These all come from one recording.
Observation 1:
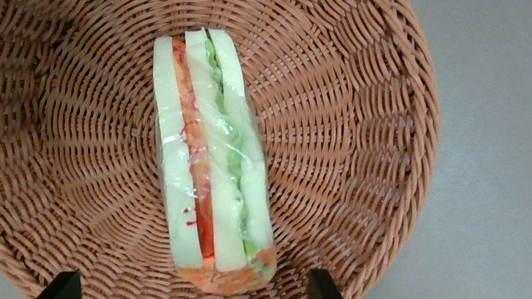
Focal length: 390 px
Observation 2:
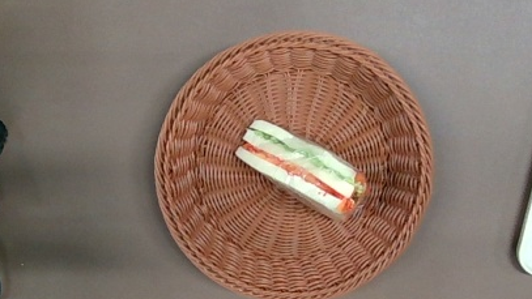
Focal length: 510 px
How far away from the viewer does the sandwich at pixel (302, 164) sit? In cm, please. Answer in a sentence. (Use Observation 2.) The camera sees the sandwich at pixel (302, 164) at a depth of 49 cm.
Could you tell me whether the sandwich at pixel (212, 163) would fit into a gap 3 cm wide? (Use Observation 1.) No.
